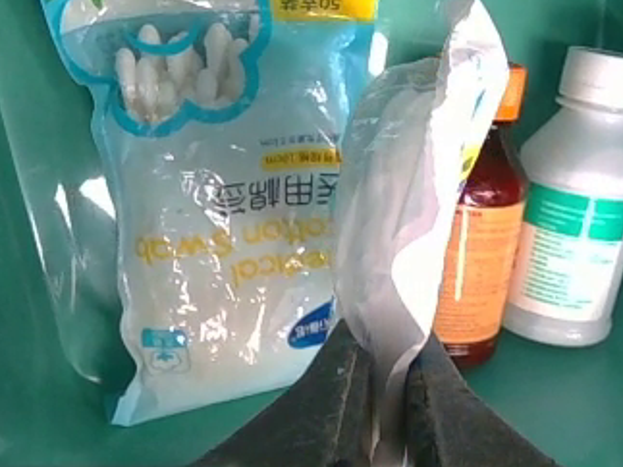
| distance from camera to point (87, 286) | 10.0 inches |
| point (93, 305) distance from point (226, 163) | 2.8 inches |
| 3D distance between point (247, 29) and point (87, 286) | 3.9 inches |
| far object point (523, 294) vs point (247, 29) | Point (523, 294) |
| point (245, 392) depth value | 10.1 inches |
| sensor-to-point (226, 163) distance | 8.8 inches |
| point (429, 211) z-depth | 4.9 inches |
